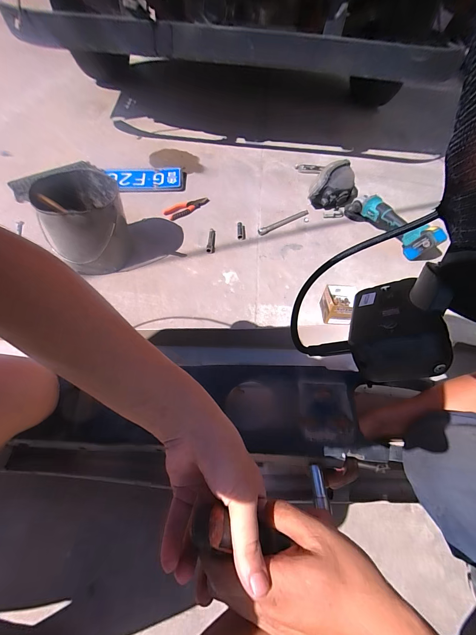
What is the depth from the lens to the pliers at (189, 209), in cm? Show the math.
Edge pixels: (166, 216), (209, 199)
Real size across the line of sight ≈ 18.6 cm
Apparent size = √((209 - 166)² + (216 - 199)²) = 46 px
Focal length ≈ 280 px
Distance = focal length × real size / apparent size = 280 × 18.6 / 46 = 113.2 cm
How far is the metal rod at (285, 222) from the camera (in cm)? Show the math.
Edge pixels: (258, 233), (308, 212)
Real size across the line of sight ≈ 21.2 cm
Apparent size = √((308 - 258)² + (233 - 212)²) = 54 px
Distance = focal length × real size / apparent size = 280 × 21.2 / 54 = 109.9 cm
